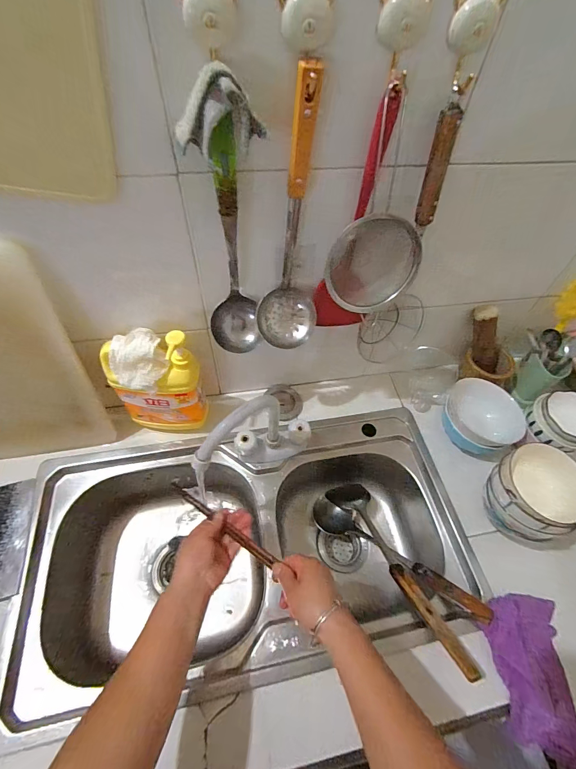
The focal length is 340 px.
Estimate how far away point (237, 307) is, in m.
0.43
